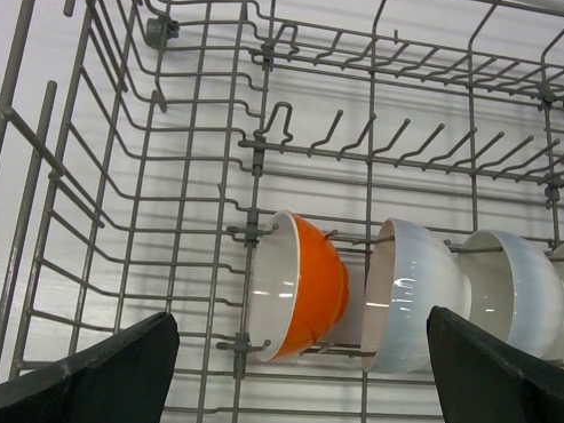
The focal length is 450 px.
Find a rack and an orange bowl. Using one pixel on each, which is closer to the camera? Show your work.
Rack: at (367, 154), depth ≈ 45.1 cm
Orange bowl: at (310, 287), depth ≈ 30.6 cm
Compare the depths: 30.6 < 45.1
Closer to the camera: orange bowl
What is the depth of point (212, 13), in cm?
46.1
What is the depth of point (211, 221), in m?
0.409
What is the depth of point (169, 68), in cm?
44.0
